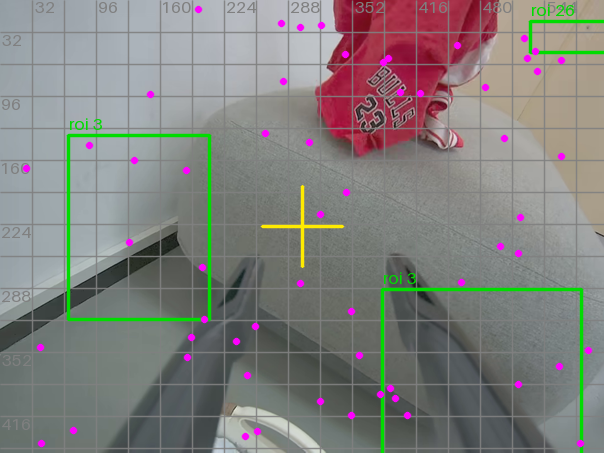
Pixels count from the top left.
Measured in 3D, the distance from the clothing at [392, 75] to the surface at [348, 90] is 4.9cm.
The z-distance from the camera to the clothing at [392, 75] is 30.8cm.
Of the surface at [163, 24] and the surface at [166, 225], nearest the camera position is the surface at [163, 24].
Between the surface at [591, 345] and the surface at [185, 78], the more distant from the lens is the surface at [185, 78].
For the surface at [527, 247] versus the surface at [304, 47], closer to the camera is the surface at [527, 247].
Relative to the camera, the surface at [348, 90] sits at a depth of 33.7cm.
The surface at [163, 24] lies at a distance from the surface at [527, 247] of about 50.8cm.
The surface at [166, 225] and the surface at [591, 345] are 63.1cm apart.
